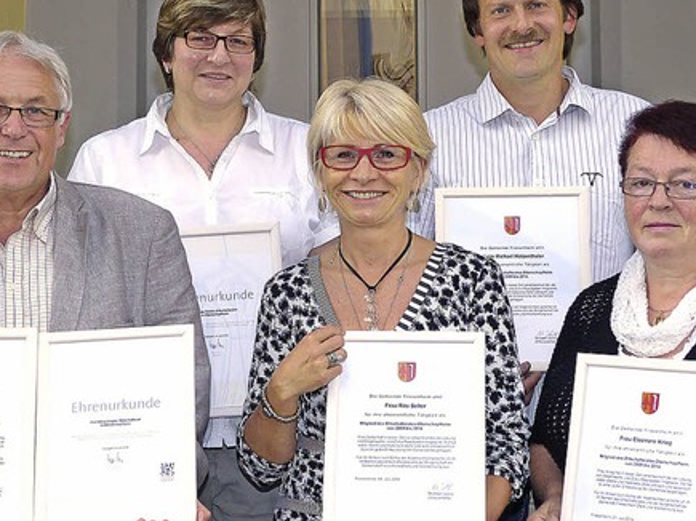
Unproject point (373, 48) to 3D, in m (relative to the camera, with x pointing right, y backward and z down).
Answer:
(0.11, -5.61, -0.95)

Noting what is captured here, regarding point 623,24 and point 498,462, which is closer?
point 498,462

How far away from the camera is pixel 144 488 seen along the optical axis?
8.97ft

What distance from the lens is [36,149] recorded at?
296cm

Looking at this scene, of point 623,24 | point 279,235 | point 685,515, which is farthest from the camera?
point 623,24

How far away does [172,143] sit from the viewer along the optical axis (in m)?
3.76

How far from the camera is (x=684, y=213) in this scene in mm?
2823

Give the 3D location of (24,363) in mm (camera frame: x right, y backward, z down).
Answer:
(-711, -2764, 227)

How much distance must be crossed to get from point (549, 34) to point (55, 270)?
167 cm

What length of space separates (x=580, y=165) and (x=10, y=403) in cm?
182

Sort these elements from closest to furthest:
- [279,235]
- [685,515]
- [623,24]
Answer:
[685,515], [279,235], [623,24]

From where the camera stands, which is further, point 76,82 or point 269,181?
point 76,82

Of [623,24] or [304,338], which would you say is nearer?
[304,338]

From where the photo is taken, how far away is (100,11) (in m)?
5.52

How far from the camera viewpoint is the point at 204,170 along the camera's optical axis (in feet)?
12.3

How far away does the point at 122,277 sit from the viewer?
2.99 m

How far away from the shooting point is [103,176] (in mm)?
3761

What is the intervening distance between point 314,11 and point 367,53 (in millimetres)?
298

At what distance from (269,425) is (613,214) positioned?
137cm

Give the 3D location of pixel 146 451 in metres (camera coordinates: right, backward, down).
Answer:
(-0.44, -2.75, 0.42)

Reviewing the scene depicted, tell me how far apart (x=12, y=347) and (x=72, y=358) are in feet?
0.45

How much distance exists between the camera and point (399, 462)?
2707mm

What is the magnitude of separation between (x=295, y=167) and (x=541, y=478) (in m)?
1.28
